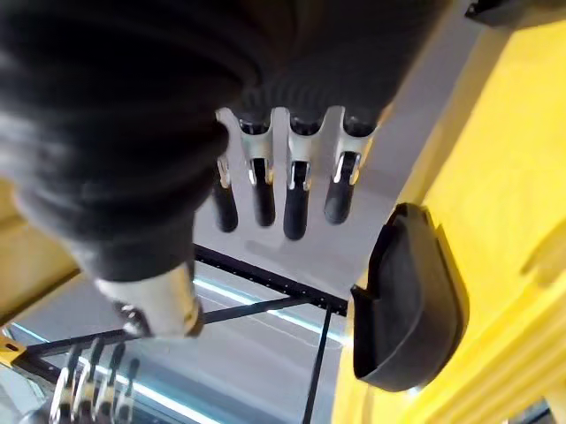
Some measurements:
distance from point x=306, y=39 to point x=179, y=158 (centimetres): 4.1
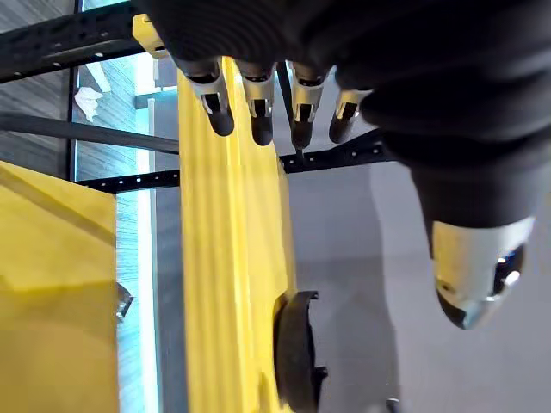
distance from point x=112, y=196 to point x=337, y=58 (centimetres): 82.2
